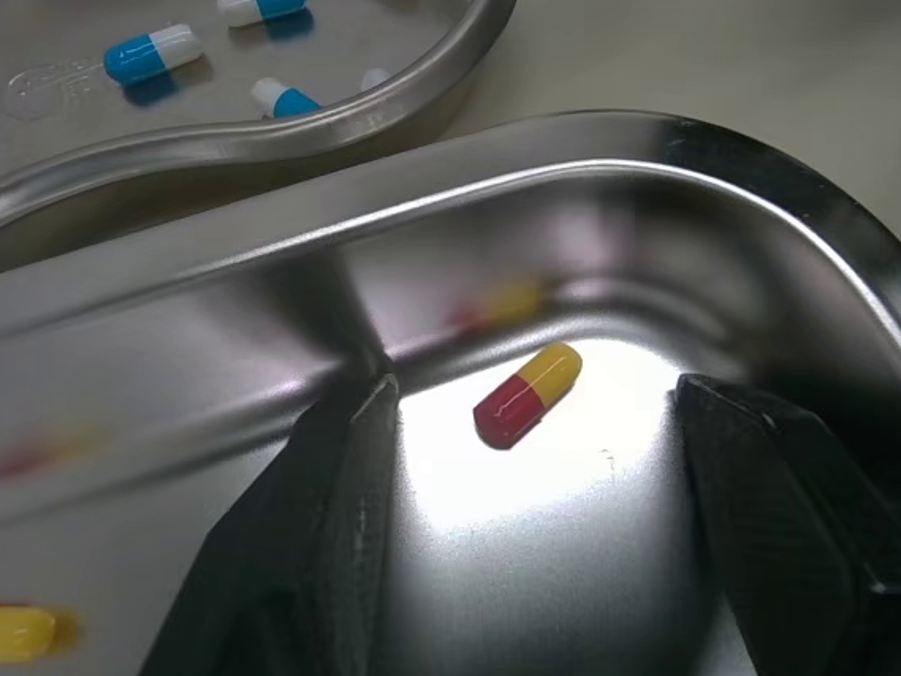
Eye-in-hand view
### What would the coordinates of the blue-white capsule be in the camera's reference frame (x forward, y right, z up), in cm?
12.7, -7.2, 5.8

